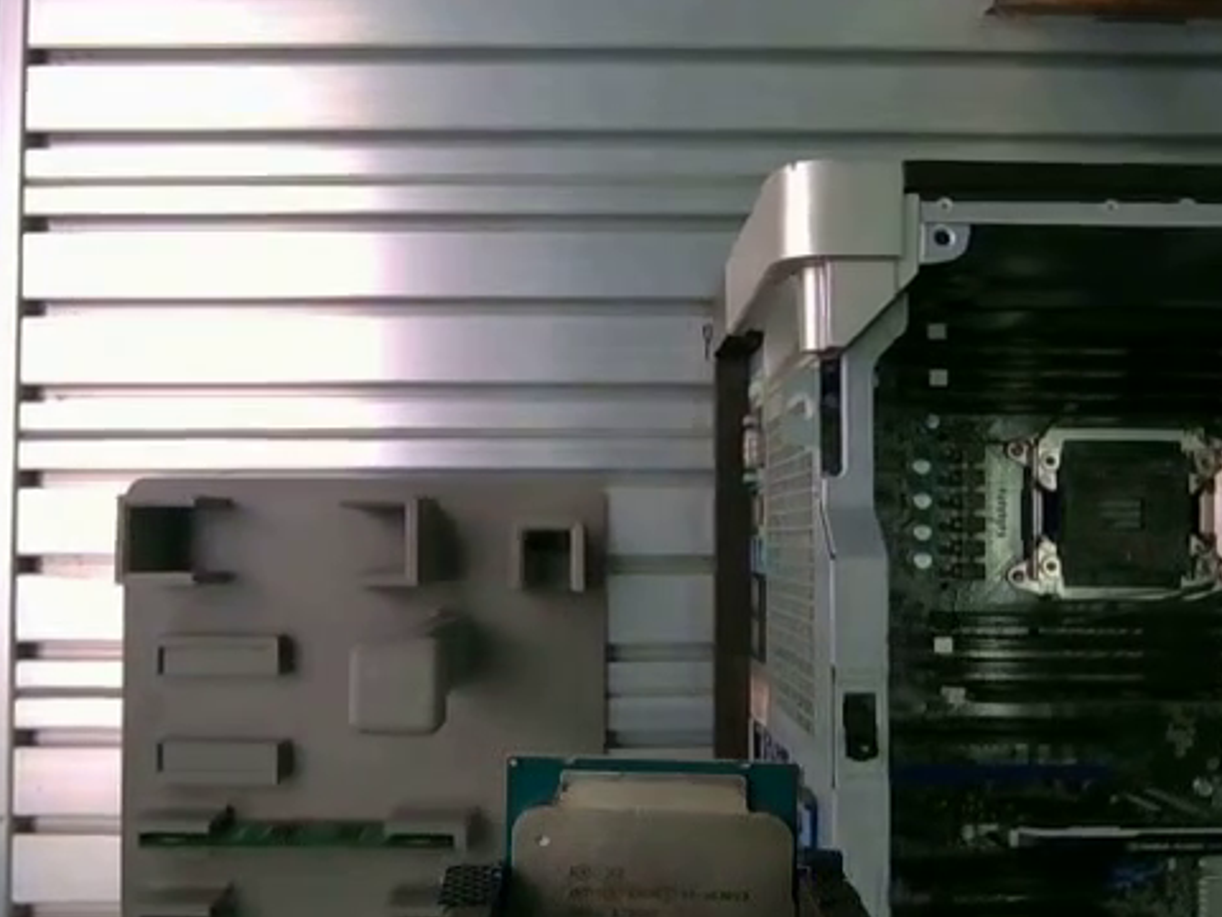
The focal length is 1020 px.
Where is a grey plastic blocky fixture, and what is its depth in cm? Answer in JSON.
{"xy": [250, 778], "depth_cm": 44.5}
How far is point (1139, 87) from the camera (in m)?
0.475
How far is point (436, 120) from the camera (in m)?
0.474
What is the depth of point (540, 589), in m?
0.457
